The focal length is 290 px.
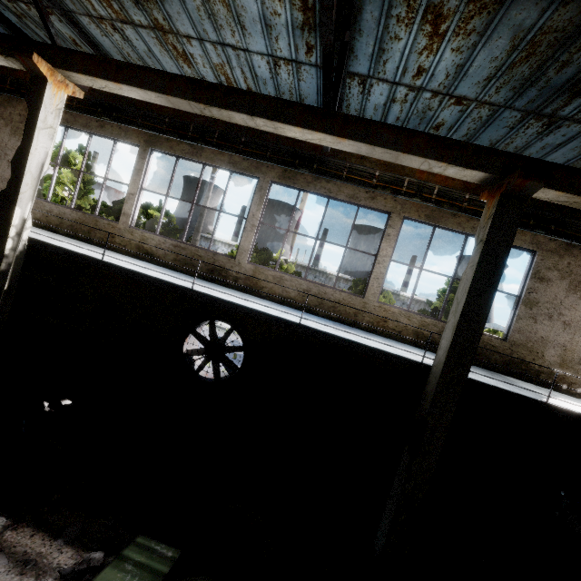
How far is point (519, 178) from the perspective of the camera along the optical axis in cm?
488

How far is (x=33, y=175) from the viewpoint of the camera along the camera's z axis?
6.57 m

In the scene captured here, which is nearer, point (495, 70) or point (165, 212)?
point (495, 70)

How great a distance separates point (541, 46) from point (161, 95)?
6848 millimetres

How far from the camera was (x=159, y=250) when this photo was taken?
9.30 metres

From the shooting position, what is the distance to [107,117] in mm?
9359

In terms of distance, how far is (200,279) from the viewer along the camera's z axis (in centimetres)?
916

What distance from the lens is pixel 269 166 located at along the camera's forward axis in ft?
29.1

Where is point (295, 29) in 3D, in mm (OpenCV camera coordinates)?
(97, -5064, 5637)

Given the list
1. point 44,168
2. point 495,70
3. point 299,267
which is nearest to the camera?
point 495,70

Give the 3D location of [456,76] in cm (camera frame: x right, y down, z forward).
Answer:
(319, -411, 559)

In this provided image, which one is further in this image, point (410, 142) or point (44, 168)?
point (44, 168)

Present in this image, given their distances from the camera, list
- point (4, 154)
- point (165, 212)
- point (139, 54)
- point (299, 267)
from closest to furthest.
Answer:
point (139, 54)
point (4, 154)
point (165, 212)
point (299, 267)

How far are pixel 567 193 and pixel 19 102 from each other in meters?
15.5

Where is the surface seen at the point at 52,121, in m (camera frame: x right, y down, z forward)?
(-5.43, -3.86, 6.62)

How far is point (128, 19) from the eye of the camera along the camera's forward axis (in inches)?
265

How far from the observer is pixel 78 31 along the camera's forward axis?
744 centimetres

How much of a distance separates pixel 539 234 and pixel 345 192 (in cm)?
545

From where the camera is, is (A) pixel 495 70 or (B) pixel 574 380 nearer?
(A) pixel 495 70

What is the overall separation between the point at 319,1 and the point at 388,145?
2.63 meters

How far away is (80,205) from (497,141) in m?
34.5

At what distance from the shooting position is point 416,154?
17.8 ft

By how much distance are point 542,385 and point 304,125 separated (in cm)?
920
